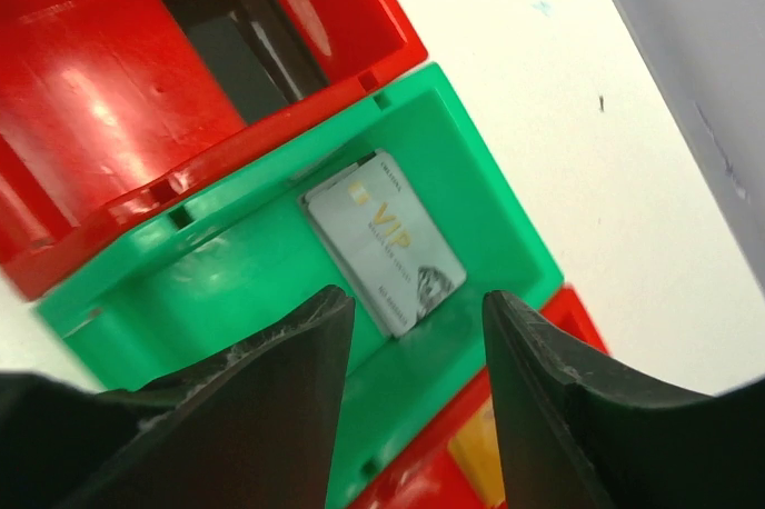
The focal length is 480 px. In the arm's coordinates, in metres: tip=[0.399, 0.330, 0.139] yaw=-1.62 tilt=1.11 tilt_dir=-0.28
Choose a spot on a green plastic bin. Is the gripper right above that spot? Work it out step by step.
Green plastic bin: pixel (207, 272)
Where the gripper would land: (324, 311)
Gap right in the image ~ -0.058 m
Gap up in the image ~ 0.017 m
Image right, in the arm's axes = (cos(yaw), sin(yaw)) = (cos(-1.62), sin(-1.62)) = (-0.049, -0.999)
Image up, in the arm's axes = (-sin(yaw), cos(yaw)) = (0.999, -0.049)
Move = gap right * image right + gap up * image up = -0.058 * (-0.049, -0.999) + 0.017 * (0.999, -0.049) = (0.020, 0.057) m
Target = tip + move = (0.399, 0.330) + (0.020, 0.057) = (0.419, 0.387) m
Distance to move = sqrt(0.020**2 + 0.057**2) = 0.060 m
Lined up (within 0.02 m)? 0.060 >= 0.02, so no
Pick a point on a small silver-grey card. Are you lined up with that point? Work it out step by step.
Small silver-grey card: pixel (364, 206)
Where the gripper would land: (324, 311)
Gap right in the image ~ 0.014 m
Gap up in the image ~ 0.055 m
Image right, in the arm's axes = (cos(yaw), sin(yaw)) = (cos(-1.62), sin(-1.62)) = (-0.049, -0.999)
Image up, in the arm's axes = (-sin(yaw), cos(yaw)) = (0.999, -0.049)
Move = gap right * image right + gap up * image up = 0.014 * (-0.049, -0.999) + 0.055 * (0.999, -0.049) = (0.054, -0.017) m
Target = tip + move = (0.399, 0.330) + (0.054, -0.017) = (0.453, 0.313) m
Distance to move = sqrt(0.054**2 + (-0.017)**2) = 0.057 m
Lined up (within 0.02 m)? 0.057 >= 0.02, so no
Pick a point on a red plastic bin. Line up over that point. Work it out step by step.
Red plastic bin: pixel (102, 128)
Where the gripper would land: (324, 311)
Gap right in the image ~ -0.108 m
Gap up in the image ~ 0.079 m
Image right, in the arm's axes = (cos(yaw), sin(yaw)) = (cos(-1.62), sin(-1.62)) = (-0.049, -0.999)
Image up, in the arm's axes = (-sin(yaw), cos(yaw)) = (0.999, -0.049)
Move = gap right * image right + gap up * image up = -0.108 * (-0.049, -0.999) + 0.079 * (0.999, -0.049) = (0.084, 0.104) m
Target = tip + move = (0.399, 0.330) + (0.084, 0.104) = (0.483, 0.434) m
Distance to move = sqrt(0.084**2 + 0.104**2) = 0.134 m
Lined up before the move (within 0.02 m)? 0.134 >= 0.02, so no
